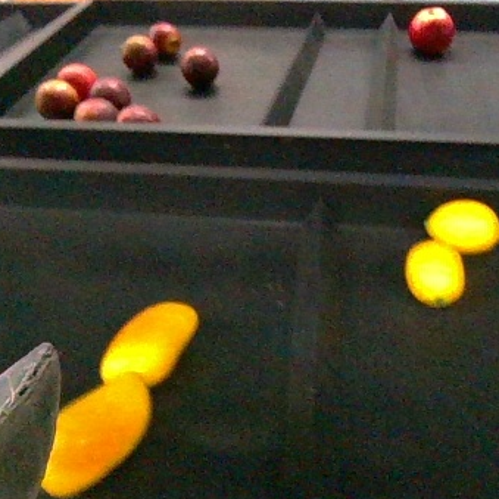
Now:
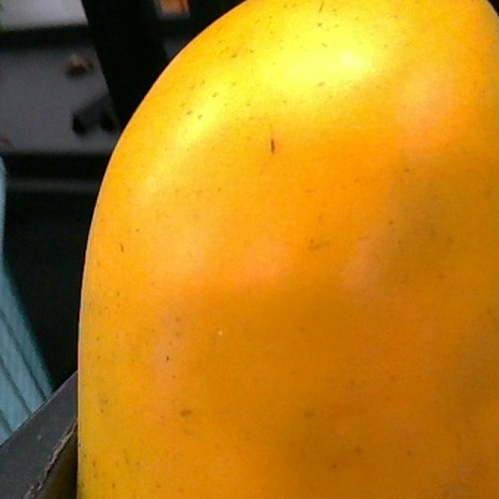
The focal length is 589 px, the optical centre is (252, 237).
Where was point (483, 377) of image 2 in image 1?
moved
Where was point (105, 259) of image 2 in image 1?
moved
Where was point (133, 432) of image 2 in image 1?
moved
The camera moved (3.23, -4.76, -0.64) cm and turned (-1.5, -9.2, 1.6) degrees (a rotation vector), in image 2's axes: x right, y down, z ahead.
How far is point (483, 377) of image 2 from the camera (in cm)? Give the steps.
Same point in image 1: it moved, so can't triangulate
Estimated depth ~ 6.1 cm
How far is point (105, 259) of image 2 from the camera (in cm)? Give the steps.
Same point in image 1: it moved, so can't triangulate
Estimated depth ~ 6.9 cm
